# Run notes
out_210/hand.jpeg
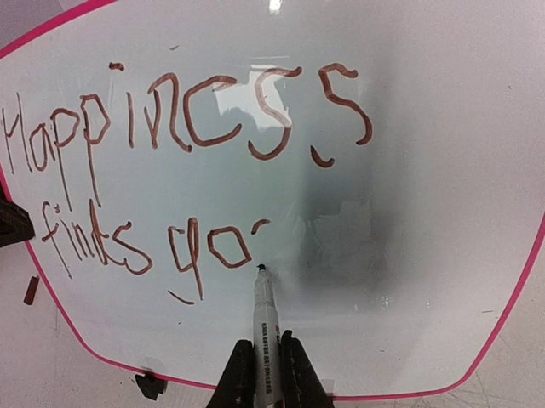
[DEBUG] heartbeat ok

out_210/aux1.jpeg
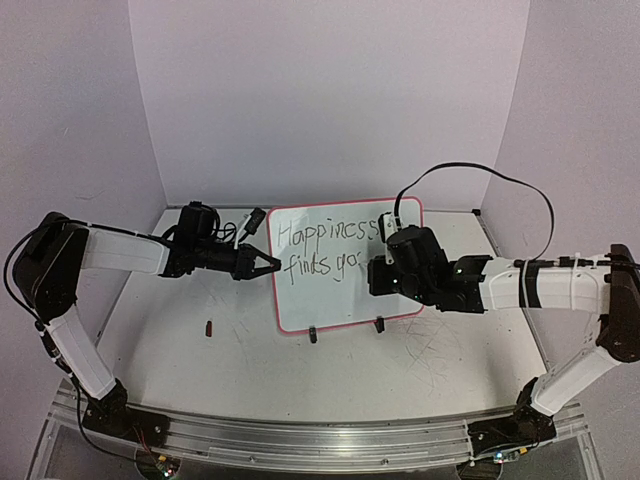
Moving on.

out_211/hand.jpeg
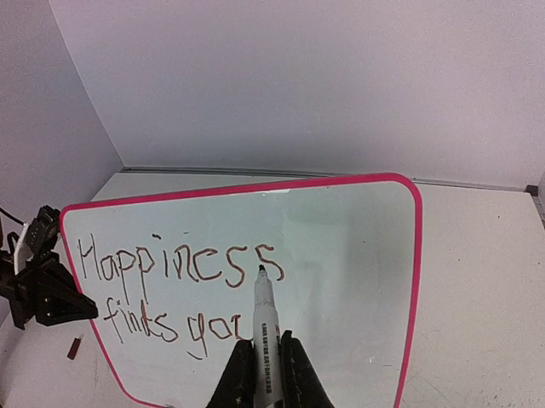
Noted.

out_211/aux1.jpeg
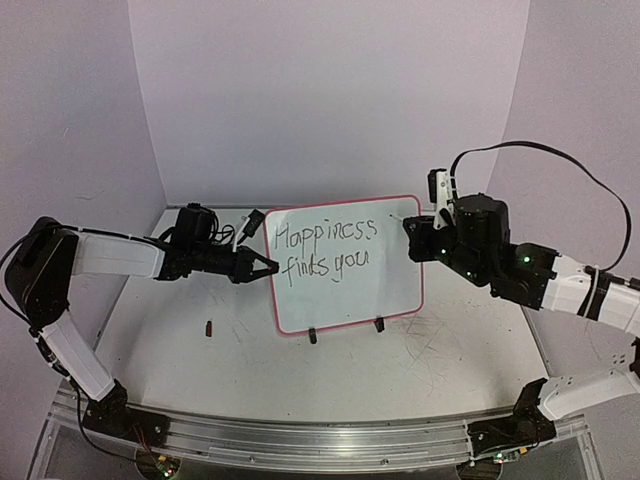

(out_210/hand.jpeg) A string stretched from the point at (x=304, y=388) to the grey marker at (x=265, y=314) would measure 4.1 cm.
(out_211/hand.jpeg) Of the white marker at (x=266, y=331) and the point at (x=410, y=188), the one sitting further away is the point at (x=410, y=188).
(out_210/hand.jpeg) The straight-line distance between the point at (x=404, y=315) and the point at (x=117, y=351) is 24.1 cm.
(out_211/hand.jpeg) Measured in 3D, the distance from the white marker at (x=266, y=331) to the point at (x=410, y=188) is 16.0 cm.
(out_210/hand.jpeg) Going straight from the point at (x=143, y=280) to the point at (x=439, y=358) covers 21.7 cm.
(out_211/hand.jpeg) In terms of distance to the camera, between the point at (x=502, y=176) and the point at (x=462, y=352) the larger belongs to the point at (x=502, y=176).
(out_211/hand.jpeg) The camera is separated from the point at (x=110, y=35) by 55.3 cm.
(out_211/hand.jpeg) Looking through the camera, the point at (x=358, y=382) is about 24.7 cm away.
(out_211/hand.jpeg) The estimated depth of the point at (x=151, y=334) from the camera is 27.6 cm.
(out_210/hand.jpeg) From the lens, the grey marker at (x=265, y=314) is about 10.3 cm away.
